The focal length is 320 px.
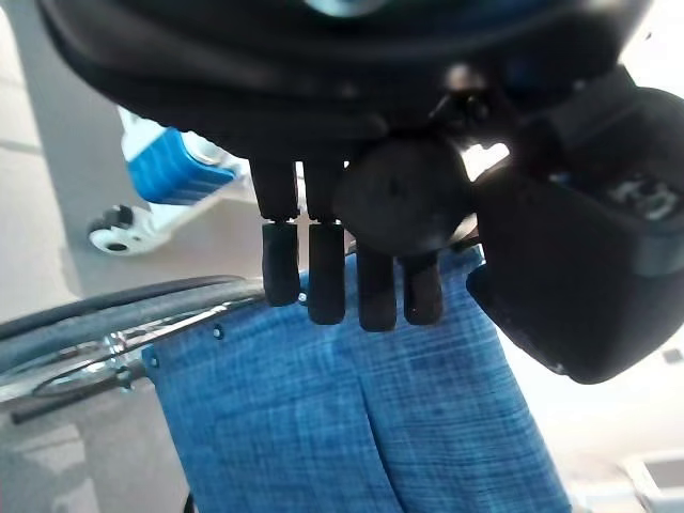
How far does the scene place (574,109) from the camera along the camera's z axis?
53 mm

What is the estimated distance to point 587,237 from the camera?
5.3cm

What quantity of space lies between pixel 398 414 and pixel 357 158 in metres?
0.169

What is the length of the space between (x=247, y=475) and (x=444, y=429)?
0.165 metres

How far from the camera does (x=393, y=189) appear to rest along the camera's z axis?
0.076m

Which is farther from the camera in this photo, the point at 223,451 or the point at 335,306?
the point at 223,451

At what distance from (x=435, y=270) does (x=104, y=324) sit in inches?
6.85

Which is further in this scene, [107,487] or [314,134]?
[107,487]

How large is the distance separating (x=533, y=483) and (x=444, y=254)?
132mm

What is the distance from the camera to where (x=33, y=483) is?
0.523 m

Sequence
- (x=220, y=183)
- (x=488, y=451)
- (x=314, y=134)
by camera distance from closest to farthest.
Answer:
(x=314, y=134) < (x=488, y=451) < (x=220, y=183)

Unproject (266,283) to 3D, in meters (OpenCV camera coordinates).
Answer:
(-0.038, 0.007, 0.136)

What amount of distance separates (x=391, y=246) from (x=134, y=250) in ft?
2.816

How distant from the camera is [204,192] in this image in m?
0.463

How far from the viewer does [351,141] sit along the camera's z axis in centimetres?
7.3

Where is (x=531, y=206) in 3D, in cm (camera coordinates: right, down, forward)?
(3.2, -1.1, 6.0)

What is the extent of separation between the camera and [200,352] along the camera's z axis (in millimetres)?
266

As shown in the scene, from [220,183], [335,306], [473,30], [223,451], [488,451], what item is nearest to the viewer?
[473,30]

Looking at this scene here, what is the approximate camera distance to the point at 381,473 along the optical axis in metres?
0.209

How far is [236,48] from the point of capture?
0.150 ft

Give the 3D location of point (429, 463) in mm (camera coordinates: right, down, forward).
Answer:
(43, 118, 196)

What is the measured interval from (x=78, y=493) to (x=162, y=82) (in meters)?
0.814

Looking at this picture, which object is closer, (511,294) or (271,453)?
(511,294)
